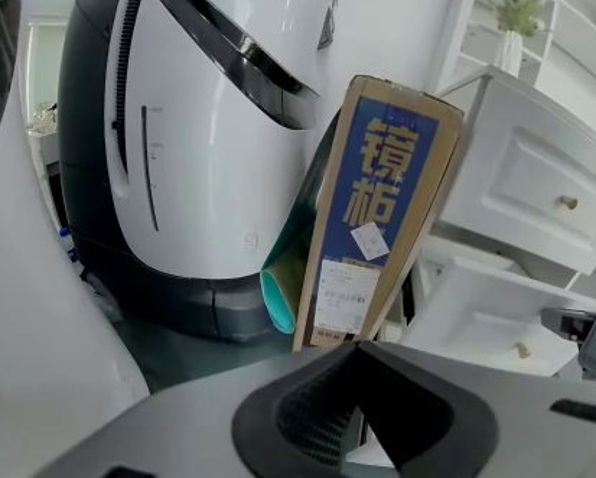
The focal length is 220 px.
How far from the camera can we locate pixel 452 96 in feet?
0.952

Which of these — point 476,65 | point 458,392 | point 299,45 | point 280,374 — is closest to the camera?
point 458,392

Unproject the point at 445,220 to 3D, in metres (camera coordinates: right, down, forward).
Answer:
(0.212, -0.028, 0.269)

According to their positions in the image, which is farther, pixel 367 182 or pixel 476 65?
pixel 476 65

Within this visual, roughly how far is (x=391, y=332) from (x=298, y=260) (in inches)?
11.64

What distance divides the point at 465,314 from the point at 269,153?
16.23 inches

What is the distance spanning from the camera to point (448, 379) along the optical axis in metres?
0.058

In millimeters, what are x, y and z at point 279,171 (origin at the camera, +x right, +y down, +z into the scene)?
(-41, -136, 439)

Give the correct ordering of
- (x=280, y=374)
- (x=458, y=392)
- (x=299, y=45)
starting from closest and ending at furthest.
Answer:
(x=458, y=392)
(x=280, y=374)
(x=299, y=45)

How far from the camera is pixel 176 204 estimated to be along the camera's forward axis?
405 millimetres

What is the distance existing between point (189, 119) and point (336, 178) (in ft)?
0.862

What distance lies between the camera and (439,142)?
220 millimetres

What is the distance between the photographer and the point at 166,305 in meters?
0.548

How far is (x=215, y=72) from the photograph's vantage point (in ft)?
0.988

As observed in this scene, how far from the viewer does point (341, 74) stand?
70.5 cm

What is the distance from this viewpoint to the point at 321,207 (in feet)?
1.032

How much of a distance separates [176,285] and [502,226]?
66.1cm

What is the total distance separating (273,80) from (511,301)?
50.1 centimetres

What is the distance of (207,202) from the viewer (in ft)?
1.337

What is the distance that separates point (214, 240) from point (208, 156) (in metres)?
0.163

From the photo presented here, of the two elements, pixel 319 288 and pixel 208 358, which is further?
pixel 208 358

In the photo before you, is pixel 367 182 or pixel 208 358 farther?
pixel 208 358

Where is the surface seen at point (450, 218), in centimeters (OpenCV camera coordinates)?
(21.9, -3.0, 26.4)
